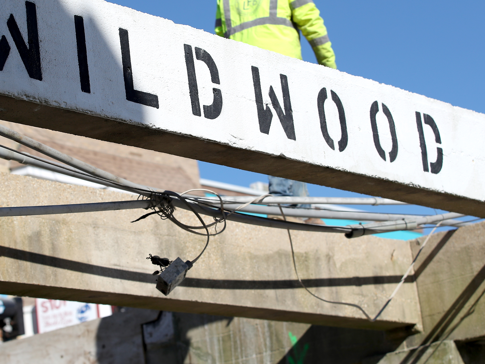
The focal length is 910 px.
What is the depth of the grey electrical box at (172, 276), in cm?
552.7
